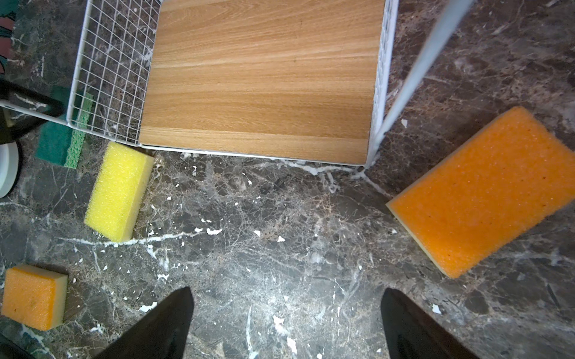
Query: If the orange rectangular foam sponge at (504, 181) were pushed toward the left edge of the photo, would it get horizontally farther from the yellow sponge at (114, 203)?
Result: no
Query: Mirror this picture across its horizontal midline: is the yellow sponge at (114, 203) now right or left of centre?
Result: left
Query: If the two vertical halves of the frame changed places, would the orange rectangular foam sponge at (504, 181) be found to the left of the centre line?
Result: yes
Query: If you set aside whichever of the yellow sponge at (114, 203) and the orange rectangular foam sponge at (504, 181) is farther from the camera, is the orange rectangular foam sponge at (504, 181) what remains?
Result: yes
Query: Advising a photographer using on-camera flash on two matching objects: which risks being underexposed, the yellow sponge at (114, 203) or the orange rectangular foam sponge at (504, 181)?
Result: the yellow sponge
